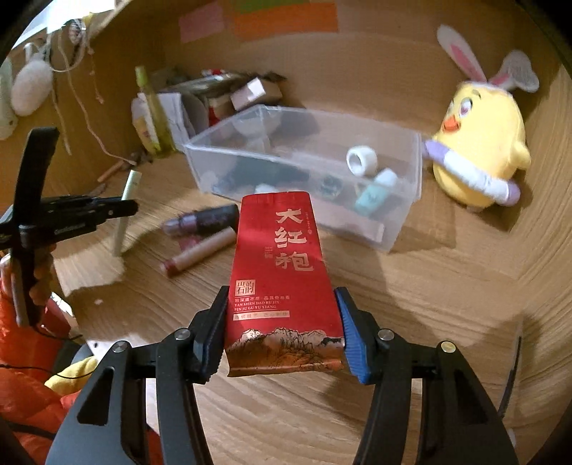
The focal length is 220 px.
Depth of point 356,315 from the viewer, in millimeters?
Point 356,315 sits about 87 millimeters away.

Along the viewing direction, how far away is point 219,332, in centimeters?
It's about 8.4 centimeters away.

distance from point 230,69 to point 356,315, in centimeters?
The distance is about 52.1 centimeters.

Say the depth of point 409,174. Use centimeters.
26.3 centimeters or so.

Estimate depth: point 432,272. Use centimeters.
17.7 centimeters.

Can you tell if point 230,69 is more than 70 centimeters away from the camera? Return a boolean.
false

